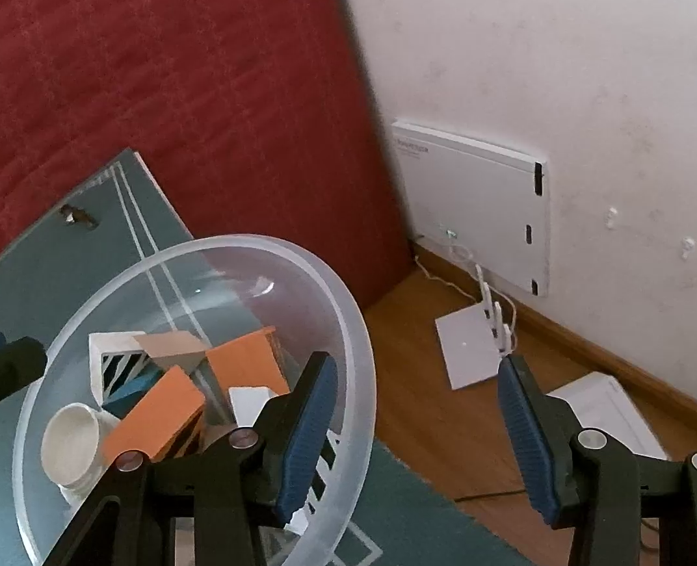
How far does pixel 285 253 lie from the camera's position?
209 millimetres

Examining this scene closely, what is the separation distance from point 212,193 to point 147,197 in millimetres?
350

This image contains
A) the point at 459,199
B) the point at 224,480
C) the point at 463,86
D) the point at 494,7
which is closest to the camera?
the point at 224,480

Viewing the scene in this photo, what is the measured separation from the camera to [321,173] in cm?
88.7

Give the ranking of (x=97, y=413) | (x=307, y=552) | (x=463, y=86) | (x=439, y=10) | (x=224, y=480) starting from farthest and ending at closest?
(x=463, y=86) > (x=439, y=10) > (x=97, y=413) > (x=307, y=552) > (x=224, y=480)

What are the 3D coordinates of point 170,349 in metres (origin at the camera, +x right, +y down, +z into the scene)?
(-0.104, 0.039, 0.214)

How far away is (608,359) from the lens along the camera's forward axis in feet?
2.358

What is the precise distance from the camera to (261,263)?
22.5 centimetres

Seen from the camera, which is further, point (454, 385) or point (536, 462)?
point (454, 385)

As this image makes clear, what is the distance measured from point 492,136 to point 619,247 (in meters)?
0.303

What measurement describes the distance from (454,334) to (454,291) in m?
0.160

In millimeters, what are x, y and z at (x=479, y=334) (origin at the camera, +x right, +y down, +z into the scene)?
(324, 132, 962)

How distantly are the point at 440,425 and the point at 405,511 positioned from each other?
0.785 meters

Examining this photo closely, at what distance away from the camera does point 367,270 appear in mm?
1103

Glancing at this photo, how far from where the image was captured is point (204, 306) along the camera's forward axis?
24.9 cm

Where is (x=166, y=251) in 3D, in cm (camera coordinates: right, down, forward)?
(-12.0, -1.8, 24.5)

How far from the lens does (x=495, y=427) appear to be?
31.65 inches

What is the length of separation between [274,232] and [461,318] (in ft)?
1.696

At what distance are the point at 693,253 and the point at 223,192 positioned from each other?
0.843 meters

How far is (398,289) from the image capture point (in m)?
1.188

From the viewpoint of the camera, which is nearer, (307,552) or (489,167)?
(307,552)

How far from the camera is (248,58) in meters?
0.674

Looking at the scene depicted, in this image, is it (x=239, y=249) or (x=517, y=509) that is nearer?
(x=239, y=249)
